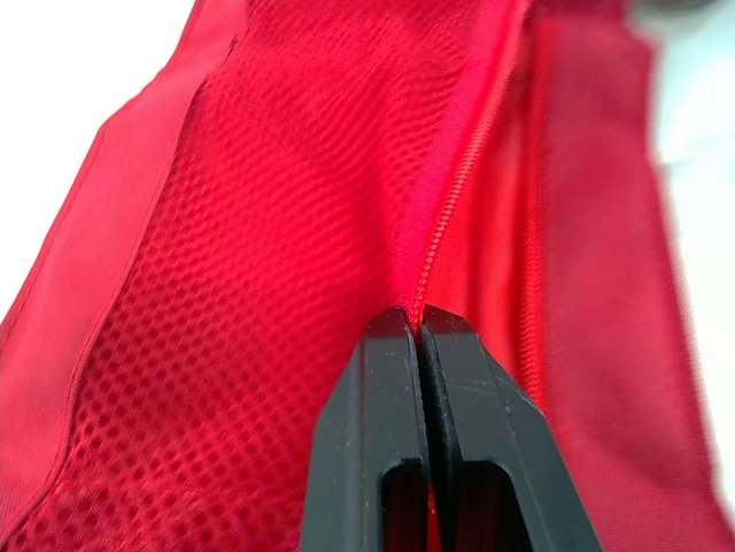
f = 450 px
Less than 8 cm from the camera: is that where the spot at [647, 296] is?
no
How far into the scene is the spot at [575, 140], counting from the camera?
12.7 cm
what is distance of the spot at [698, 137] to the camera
13.1 cm
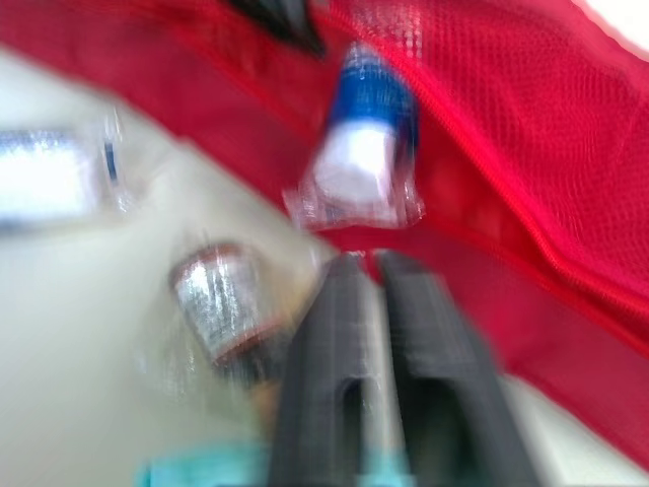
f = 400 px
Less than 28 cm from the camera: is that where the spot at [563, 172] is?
yes
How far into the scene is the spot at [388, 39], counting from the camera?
13.8 cm
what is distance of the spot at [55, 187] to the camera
15.3 cm
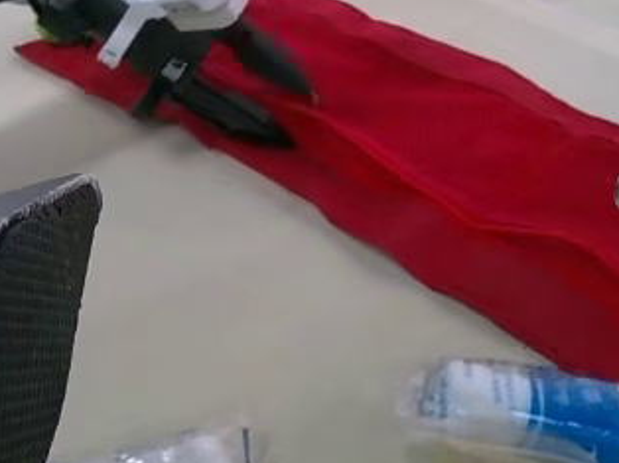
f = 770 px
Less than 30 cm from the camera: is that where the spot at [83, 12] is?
no
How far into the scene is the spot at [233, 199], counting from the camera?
40.3 cm
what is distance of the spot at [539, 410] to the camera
28.3 cm
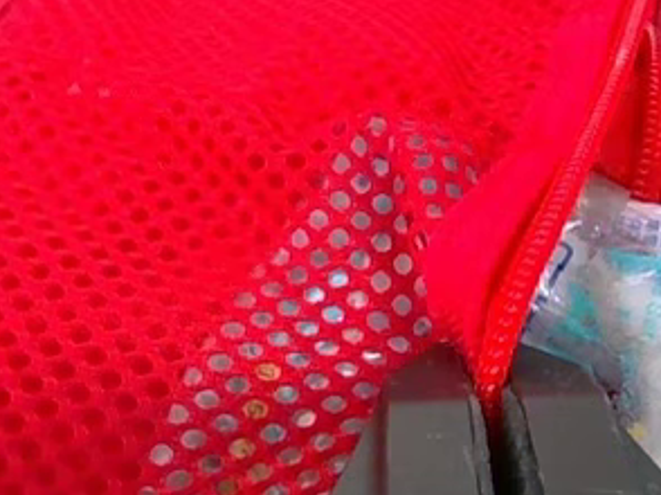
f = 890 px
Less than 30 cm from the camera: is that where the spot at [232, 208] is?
yes
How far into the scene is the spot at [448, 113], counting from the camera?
12.9 cm
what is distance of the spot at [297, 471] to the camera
9.9 cm
